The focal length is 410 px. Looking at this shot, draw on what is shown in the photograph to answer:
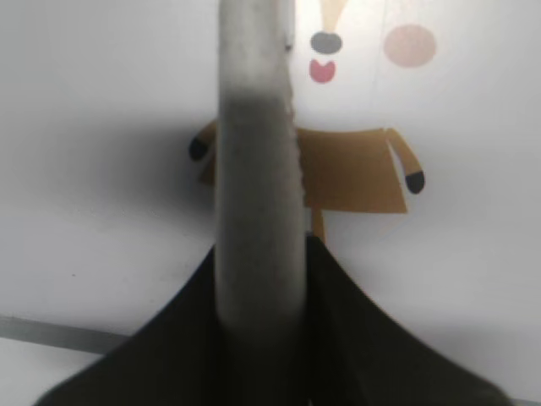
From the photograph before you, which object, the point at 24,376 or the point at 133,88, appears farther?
the point at 24,376

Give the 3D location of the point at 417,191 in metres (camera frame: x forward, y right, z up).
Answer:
(0.119, 0.042, -0.001)

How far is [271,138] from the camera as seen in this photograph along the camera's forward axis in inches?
3.32

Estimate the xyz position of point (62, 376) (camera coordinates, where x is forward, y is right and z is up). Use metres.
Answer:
(0.155, -0.078, -0.070)

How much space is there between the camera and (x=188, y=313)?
3.18 inches

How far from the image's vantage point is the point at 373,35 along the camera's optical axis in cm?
11.0

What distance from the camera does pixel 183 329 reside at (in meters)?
0.07

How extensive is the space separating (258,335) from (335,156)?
0.189ft

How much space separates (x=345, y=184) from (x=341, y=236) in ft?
0.05

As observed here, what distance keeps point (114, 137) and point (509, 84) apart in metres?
0.11

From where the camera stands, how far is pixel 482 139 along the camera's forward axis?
0.11 meters

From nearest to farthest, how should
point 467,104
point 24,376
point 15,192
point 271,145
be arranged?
point 271,145, point 467,104, point 15,192, point 24,376

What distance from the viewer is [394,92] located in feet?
0.37

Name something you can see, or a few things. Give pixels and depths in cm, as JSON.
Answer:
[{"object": "knife", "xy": [258, 168], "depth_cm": 8.3}]

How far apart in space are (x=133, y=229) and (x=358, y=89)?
3.16 inches

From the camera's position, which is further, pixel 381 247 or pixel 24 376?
pixel 24 376

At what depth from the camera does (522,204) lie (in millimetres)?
118

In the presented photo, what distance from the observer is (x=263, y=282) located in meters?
0.08
